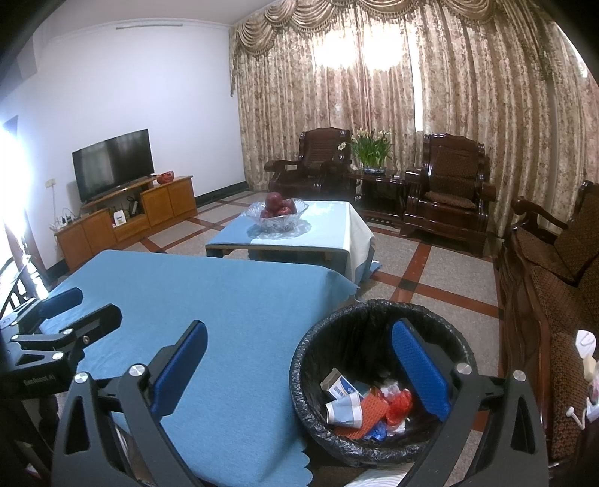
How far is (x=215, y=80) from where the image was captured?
2.93m

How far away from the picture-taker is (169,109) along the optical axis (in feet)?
8.19

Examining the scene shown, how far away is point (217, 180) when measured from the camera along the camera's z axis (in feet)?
11.90

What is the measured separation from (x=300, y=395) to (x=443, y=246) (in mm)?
1920

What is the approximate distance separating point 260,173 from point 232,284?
358.8 centimetres

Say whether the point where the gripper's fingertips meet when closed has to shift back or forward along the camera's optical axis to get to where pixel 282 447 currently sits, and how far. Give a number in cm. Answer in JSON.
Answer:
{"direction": "forward", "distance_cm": 12.9}

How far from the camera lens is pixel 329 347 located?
0.44 metres

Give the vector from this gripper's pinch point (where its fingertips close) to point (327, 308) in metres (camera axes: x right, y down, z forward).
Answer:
(0.068, 0.097, 0.432)

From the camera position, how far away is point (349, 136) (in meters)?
2.51

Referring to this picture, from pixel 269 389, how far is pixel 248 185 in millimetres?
4196

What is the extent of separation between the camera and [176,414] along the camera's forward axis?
28.3 cm

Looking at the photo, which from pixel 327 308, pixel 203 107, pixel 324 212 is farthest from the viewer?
pixel 203 107

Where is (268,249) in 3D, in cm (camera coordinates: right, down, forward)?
(-11.3, -2.2, 83.7)

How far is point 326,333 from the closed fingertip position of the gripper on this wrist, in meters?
0.33

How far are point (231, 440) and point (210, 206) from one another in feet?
11.41

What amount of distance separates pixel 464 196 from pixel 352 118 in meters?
1.62

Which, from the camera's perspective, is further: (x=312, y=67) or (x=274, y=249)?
(x=312, y=67)

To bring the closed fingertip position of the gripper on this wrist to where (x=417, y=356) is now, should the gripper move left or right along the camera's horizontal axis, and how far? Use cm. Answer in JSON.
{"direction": "right", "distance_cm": 5.3}

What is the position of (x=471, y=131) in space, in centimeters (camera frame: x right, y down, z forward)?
(183.8, -132.3, 167.3)

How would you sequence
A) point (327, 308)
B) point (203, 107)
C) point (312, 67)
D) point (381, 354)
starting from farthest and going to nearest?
point (203, 107), point (312, 67), point (327, 308), point (381, 354)

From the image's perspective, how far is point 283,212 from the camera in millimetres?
906

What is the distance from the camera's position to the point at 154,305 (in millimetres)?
554

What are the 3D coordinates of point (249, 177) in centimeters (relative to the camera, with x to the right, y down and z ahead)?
(-92.2, -143.8, 403.0)

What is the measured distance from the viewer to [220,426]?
0.28 m

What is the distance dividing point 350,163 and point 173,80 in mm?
2989

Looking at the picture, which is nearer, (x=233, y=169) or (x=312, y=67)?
(x=312, y=67)

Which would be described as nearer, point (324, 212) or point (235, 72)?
point (324, 212)
